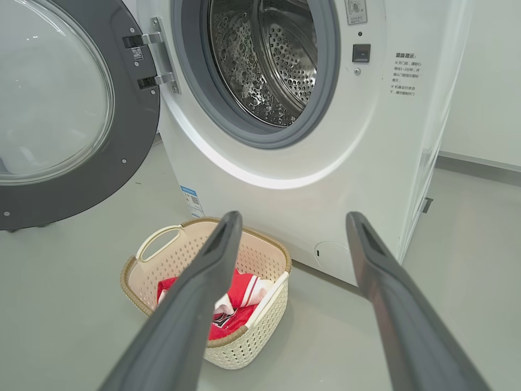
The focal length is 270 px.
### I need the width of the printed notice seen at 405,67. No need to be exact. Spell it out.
Thirty-one millimetres

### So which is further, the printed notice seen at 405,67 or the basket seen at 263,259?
The basket

